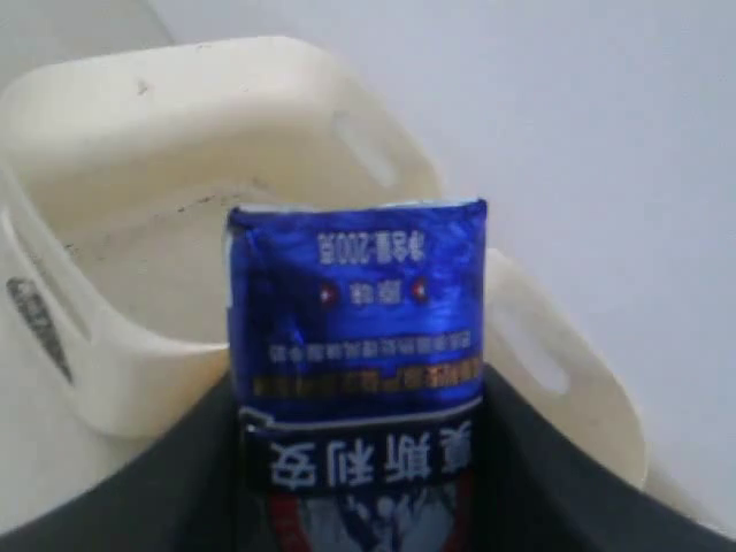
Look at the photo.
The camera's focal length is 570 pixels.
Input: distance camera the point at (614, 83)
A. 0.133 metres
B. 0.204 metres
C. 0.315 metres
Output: C.
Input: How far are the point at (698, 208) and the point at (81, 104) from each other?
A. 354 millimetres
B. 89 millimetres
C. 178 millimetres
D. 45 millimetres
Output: A.
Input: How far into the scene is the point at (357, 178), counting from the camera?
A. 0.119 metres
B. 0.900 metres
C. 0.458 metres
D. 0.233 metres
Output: C.
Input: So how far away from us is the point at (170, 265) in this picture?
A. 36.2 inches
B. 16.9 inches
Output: B.
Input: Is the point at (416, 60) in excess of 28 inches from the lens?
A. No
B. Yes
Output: A.
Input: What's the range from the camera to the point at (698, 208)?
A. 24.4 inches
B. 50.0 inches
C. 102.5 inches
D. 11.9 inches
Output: D.
